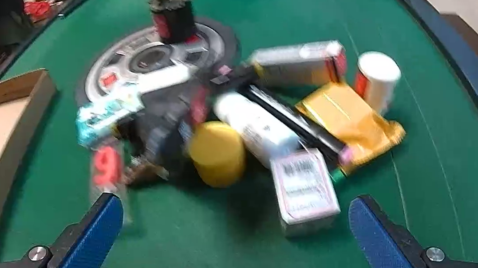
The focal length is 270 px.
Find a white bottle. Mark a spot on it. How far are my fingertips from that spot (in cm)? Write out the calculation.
Where the fingertips would meet: pixel (238, 191), depth ~ 12.9 cm
White bottle: pixel (266, 137), depth ~ 19.2 cm
Ahead = object depth - fingertip depth = 19.2 - 12.9 = 6.3 cm
Right of the fingertips ~ 2.0 cm
Down from the fingertips ~ -2.2 cm
Total distance = sqrt(ahead**2 + right**2 + down**2) = sqrt(6.3**2 + 2.0**2 + (-2.2)**2) = 7.0 cm
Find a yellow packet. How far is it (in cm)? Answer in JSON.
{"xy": [335, 105], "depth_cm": 21.1}
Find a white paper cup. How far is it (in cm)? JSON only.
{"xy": [379, 73], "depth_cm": 18.9}
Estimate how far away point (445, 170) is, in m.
0.180
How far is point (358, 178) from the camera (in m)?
0.194
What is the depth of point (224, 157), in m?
0.190
